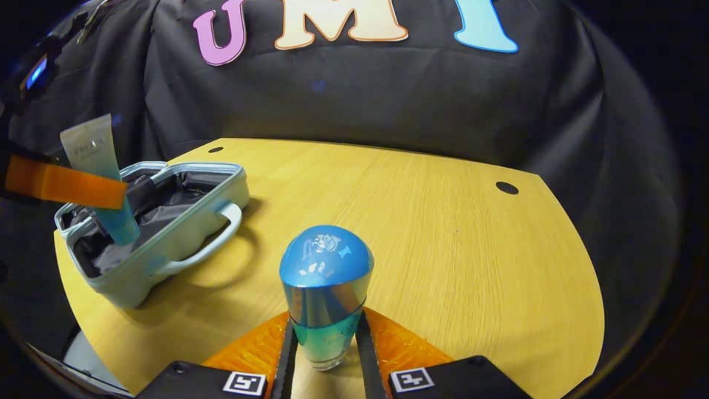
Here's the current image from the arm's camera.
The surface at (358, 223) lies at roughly 370 millimeters from the camera.
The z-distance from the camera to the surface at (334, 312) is 90 millimeters.
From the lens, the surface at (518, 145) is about 550 millimeters away.
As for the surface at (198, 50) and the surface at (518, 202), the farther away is the surface at (198, 50).
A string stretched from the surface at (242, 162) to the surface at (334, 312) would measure 608 millimeters.
